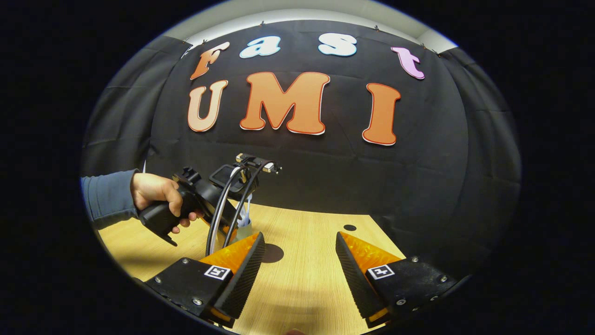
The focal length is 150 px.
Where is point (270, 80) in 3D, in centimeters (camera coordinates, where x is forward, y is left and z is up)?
(54.5, 12.5, 45.9)

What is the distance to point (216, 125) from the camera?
655mm

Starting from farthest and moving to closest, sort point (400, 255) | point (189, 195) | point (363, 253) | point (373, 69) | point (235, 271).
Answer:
point (373, 69)
point (400, 255)
point (189, 195)
point (363, 253)
point (235, 271)

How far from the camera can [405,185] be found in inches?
23.19

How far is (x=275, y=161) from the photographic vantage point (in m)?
0.66

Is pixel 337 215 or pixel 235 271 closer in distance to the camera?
pixel 235 271

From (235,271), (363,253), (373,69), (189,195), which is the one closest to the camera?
(235,271)

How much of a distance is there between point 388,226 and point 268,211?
621 mm

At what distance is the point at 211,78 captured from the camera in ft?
1.91

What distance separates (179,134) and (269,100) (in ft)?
2.17

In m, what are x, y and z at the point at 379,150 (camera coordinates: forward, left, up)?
(0.572, -0.344, 0.101)

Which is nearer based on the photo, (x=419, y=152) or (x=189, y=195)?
(x=189, y=195)

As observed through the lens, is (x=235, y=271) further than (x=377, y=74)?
No

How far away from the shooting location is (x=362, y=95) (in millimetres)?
515

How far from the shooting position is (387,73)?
460 millimetres

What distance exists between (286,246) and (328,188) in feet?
1.17

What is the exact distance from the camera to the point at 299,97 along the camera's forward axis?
553 millimetres

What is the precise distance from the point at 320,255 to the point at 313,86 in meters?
0.69

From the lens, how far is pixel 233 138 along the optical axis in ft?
2.17

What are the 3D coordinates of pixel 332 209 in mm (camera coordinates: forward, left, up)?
(696, -161, -208)

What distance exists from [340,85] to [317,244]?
0.69m

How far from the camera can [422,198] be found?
581 millimetres

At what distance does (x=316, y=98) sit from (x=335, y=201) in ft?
1.72
